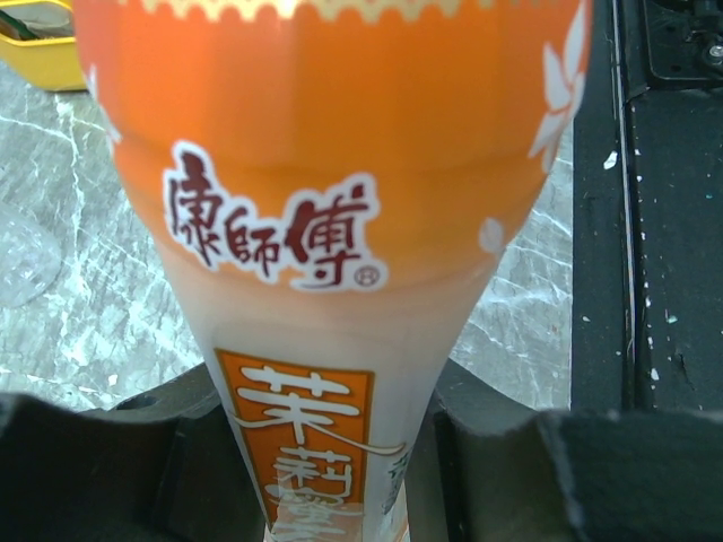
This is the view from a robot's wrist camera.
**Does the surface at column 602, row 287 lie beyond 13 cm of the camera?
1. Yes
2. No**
1

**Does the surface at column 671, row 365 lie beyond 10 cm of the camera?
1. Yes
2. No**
1

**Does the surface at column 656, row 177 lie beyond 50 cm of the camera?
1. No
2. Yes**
1

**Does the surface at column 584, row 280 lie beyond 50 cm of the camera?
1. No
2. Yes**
1

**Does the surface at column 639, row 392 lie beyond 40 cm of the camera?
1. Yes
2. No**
2

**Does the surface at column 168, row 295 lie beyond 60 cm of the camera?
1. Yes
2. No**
2

